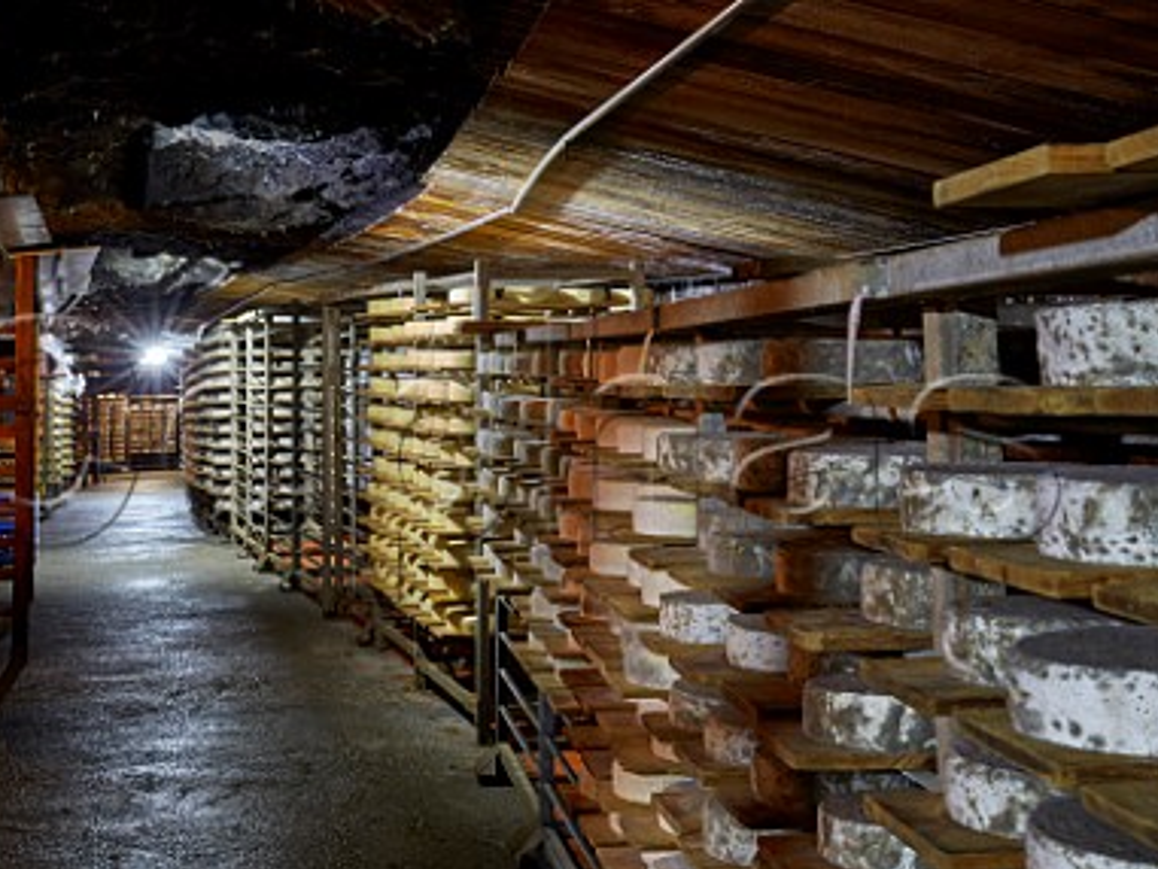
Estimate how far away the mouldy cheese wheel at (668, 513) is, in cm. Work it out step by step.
Edges: (631, 516), (697, 516)
Real size ~ 19.4 cm
Size in pixels = 697 - 631 = 66 px
Focal length ~ 1370 px
Distance from the camera = focal length * real size / size in pixels = 1370 * 19.4 / 66 = 402.7 cm
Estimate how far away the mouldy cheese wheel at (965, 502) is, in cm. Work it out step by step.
Edges: (897, 501), (1048, 501)
Real size ~ 24.7 cm
Size in pixels = 1048 - 897 = 151 px
Distance from the camera = focal length * real size / size in pixels = 1370 * 24.7 / 151 = 224.1 cm
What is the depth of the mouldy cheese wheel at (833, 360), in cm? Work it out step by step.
Edges: (761, 361), (922, 363)
Real size ~ 35.0 cm
Size in pixels = sqrt((922 - 761)**2 + (363 - 361)**2) = 161 px
Distance from the camera = focal length * real size / size in pixels = 1370 * 35.0 / 161 = 297.8 cm
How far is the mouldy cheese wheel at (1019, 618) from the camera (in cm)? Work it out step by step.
Edges: (938, 646), (1119, 621)
Real size ~ 30.0 cm
Size in pixels = sqrt((1119 - 938)**2 + (646 - 621)**2) = 183 px
Distance from the camera = focal length * real size / size in pixels = 1370 * 30.0 / 183 = 224.6 cm
